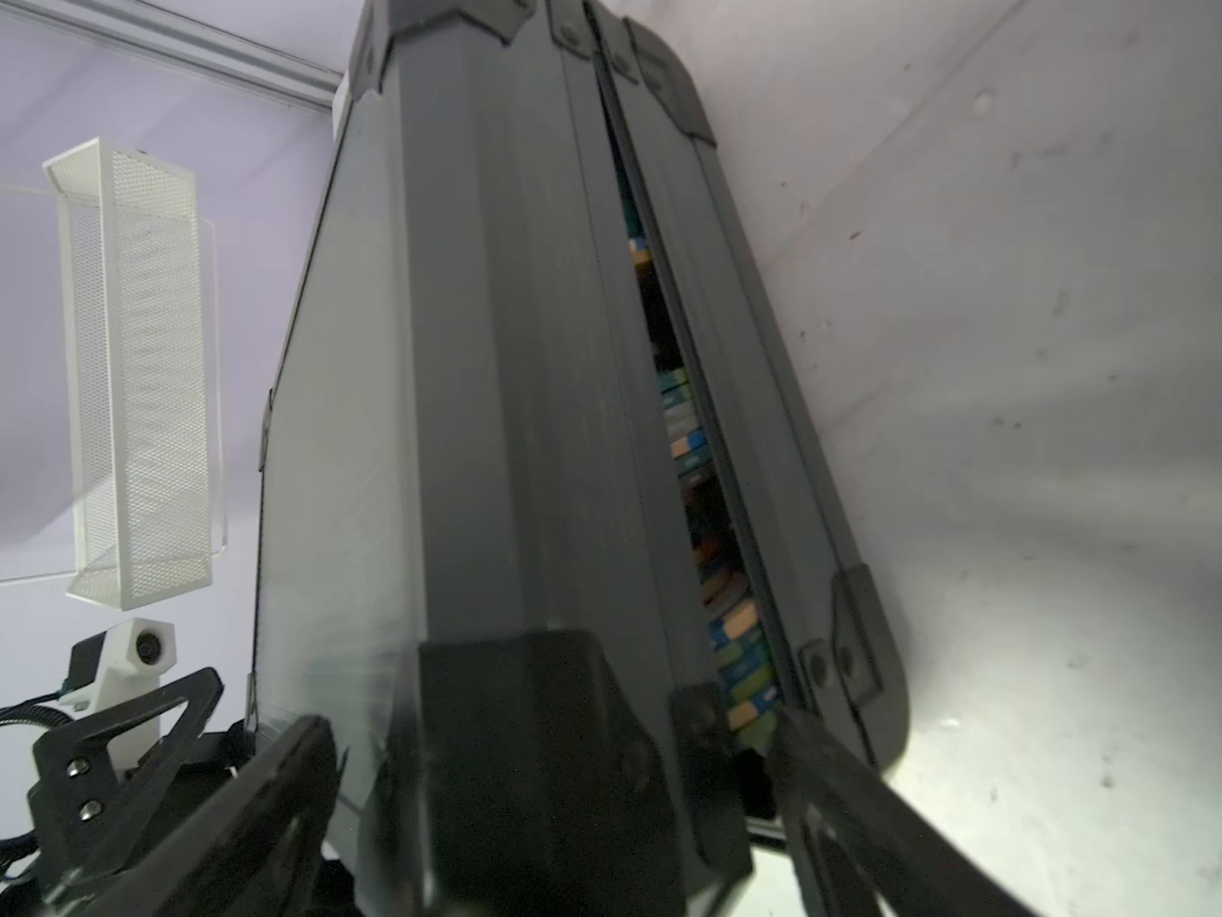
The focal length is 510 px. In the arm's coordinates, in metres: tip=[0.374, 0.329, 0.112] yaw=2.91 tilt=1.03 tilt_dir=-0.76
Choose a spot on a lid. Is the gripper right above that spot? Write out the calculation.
Lid: at (498, 397)
Going straight down, the gripper lands at: (551, 744)
Offset right in the image ≈ -0.002 m
Offset up in the image ≈ 0.059 m
Image right, in the arm's axes = (cos(yaw), sin(yaw)) = (cos(2.91), sin(2.91)) = (-0.973, 0.230)
Image up, in the arm's axes = (-sin(yaw), cos(yaw)) = (-0.230, -0.973)
Move = offset right × image right + offset up × image up = -0.002 × (-0.973, 0.230) + 0.059 × (-0.230, -0.973) = (-0.012, -0.058) m
Target = tip + move = (0.374, 0.329) + (-0.012, -0.058) = (0.362, 0.271) m
Length of the move = √((-0.012)² + (-0.058)²) = 0.059 m
Lined up (within 0.02 m)? 0.059 ≥ 0.02, so no
